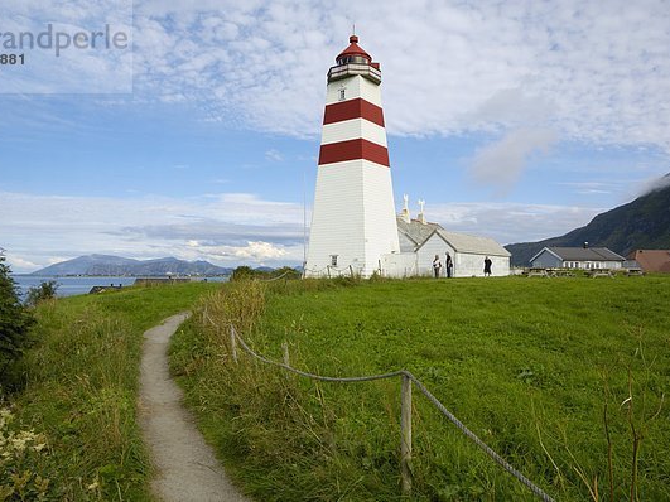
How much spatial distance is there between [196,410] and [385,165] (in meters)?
21.7

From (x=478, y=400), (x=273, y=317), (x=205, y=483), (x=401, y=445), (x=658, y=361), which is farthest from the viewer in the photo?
(x=273, y=317)

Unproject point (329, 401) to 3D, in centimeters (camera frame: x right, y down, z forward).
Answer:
(-6, 187, 609)

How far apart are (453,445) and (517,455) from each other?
628 mm

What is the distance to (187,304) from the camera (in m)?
20.6

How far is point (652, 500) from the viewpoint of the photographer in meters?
4.22

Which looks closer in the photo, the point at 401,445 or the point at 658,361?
the point at 401,445

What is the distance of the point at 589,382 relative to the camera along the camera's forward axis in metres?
7.37

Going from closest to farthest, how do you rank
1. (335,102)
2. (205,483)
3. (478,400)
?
(205,483)
(478,400)
(335,102)

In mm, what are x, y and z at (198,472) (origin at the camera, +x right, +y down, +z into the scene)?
(-1588, 2578, 5674)

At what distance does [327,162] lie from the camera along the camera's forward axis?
88.1 ft

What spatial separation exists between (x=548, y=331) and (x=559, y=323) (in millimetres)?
939

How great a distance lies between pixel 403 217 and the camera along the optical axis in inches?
1672

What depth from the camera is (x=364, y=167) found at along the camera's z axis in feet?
84.4

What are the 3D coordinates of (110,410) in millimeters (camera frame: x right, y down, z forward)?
(-3053, 2169, 6587)

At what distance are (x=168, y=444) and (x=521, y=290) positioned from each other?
45.4 feet

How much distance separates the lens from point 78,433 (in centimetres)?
612

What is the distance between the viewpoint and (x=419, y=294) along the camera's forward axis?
1750 cm

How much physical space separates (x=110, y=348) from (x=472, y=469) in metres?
8.45

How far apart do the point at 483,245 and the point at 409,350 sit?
30.5 meters

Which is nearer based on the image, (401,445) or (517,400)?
(401,445)

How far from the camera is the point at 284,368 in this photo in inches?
255

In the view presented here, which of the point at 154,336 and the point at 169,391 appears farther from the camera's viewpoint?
the point at 154,336
